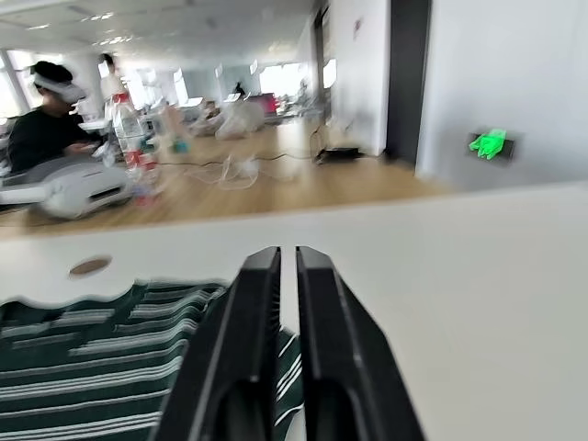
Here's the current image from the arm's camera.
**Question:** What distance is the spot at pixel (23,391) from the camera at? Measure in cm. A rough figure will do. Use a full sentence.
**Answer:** The range from the camera to the spot at pixel (23,391) is 20 centimeters.

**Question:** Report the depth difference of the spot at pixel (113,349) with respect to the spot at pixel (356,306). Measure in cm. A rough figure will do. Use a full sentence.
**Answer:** Subtracting the depth of the spot at pixel (356,306) from that of the spot at pixel (113,349) gives 16 centimeters.

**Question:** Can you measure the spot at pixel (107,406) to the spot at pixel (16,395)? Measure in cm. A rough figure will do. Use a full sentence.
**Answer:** The distance of the spot at pixel (107,406) from the spot at pixel (16,395) is about 8 centimeters.

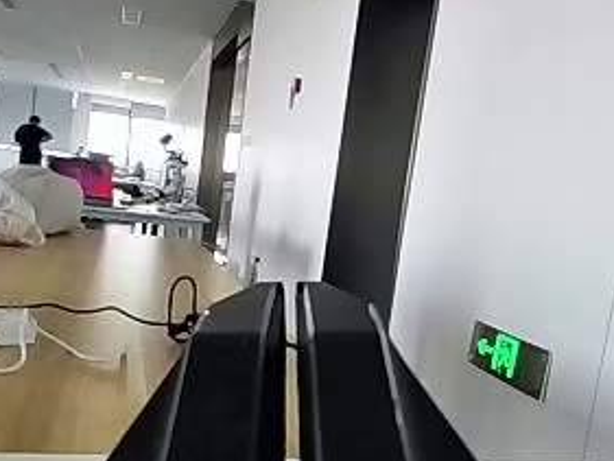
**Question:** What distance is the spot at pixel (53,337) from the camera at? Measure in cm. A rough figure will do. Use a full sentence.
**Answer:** The range from the camera to the spot at pixel (53,337) is 78 centimeters.

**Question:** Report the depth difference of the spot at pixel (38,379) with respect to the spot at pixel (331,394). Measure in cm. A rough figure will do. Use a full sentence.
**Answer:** Subtracting the depth of the spot at pixel (331,394) from that of the spot at pixel (38,379) gives 59 centimeters.

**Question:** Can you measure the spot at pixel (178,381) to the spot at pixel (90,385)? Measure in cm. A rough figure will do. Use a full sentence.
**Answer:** The distance of the spot at pixel (178,381) from the spot at pixel (90,385) is about 65 centimeters.

